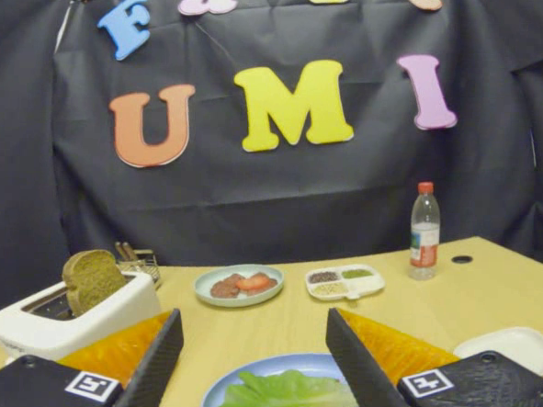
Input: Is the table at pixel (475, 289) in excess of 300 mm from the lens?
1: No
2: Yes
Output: 2
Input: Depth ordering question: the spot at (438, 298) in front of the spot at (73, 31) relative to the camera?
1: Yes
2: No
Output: 1
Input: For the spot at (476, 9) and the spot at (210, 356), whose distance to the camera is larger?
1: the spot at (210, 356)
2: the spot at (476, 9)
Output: 2
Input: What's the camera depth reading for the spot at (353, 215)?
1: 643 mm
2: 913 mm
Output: 2
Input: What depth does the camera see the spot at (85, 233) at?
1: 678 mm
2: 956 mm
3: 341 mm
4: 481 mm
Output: 2
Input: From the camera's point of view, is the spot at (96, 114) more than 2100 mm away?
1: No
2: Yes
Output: 1
